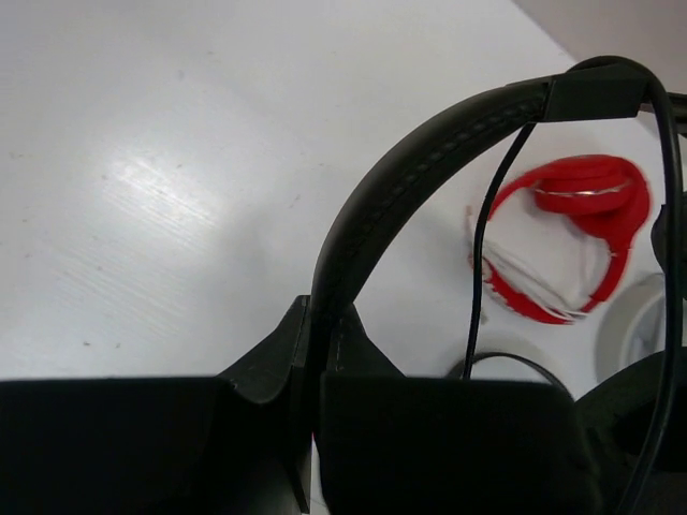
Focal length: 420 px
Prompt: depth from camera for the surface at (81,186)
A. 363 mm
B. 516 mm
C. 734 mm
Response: A.

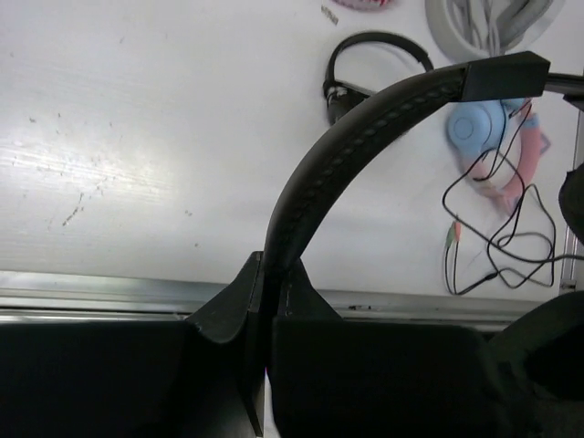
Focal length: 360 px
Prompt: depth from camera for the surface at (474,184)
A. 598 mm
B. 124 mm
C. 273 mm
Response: A.

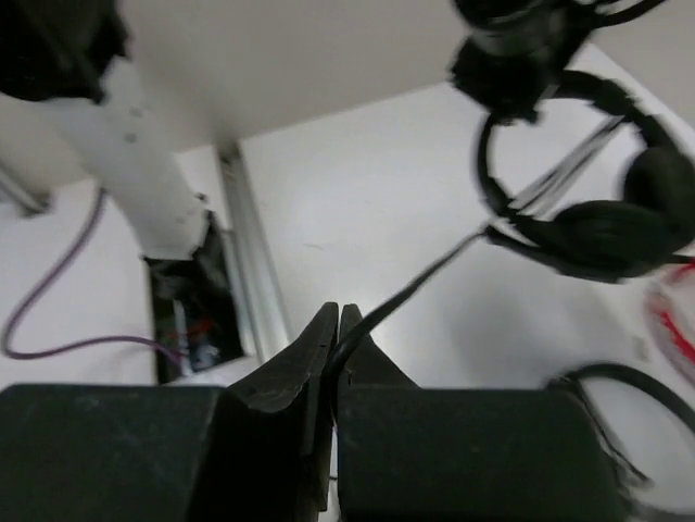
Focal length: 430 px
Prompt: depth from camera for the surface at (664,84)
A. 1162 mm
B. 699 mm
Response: B.

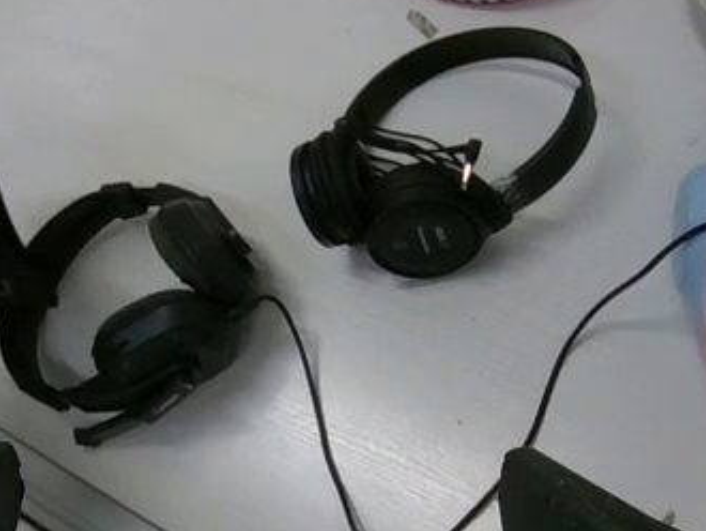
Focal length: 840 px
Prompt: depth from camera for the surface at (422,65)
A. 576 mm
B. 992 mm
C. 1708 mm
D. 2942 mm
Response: A.

